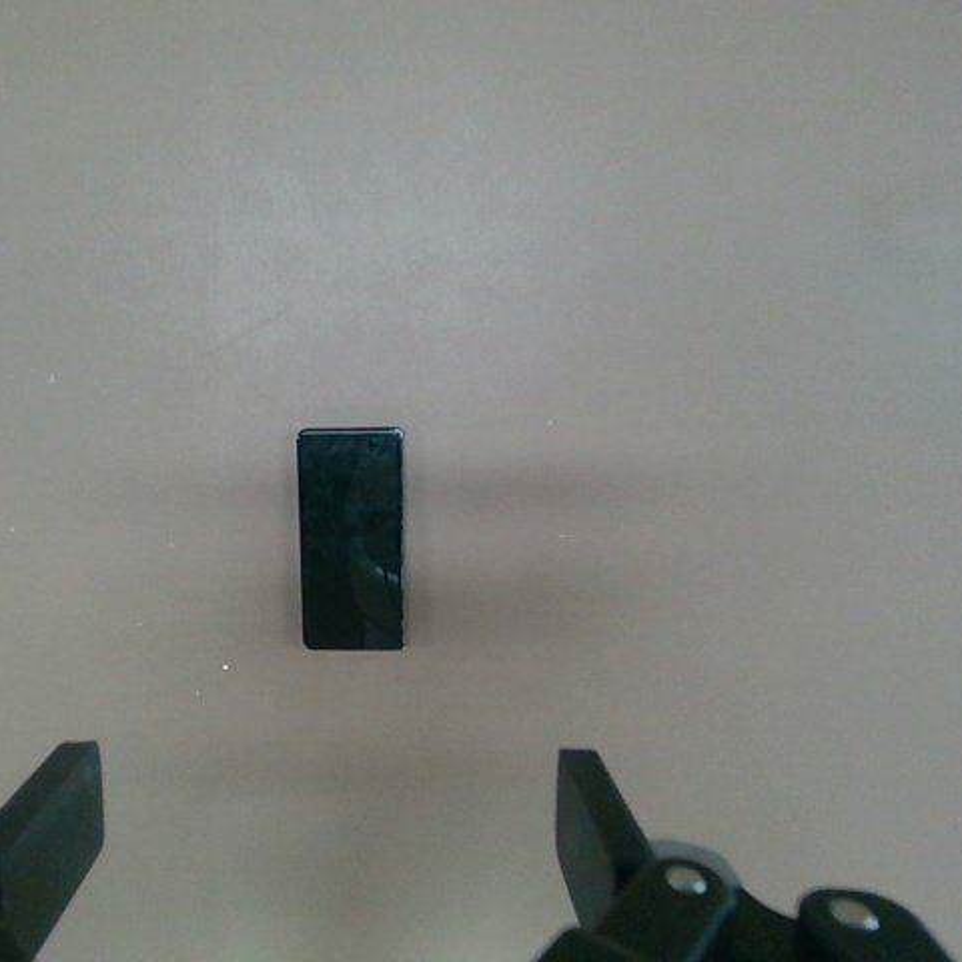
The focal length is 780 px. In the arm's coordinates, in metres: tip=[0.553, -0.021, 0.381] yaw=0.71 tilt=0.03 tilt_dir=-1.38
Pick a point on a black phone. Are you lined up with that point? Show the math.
Black phone: pixel (349, 465)
Going straight down, the gripper lands at: (374, 494)
Offset right in the image ≈ -0.017 m
Offset up in the image ≈ 0.020 m
Image right, in the arm's axes = (cos(yaw), sin(yaw)) = (cos(0.71), sin(0.71)) = (0.758, 0.652)
Image up, in the arm's axes = (-sin(yaw), cos(yaw)) = (-0.652, 0.758)
Move = offset right × image right + offset up × image up = -0.017 × (0.758, 0.652) + 0.020 × (-0.652, 0.758) = (-0.026, 0.004) m
New position = tip + move = (0.553, -0.021) + (-0.026, 0.004) = (0.527, -0.017) m
Length of the move = √((-0.026)² + 0.004²) = 0.026 m
Lined up (within 0.02 m)? 0.026 ≥ 0.02, so no
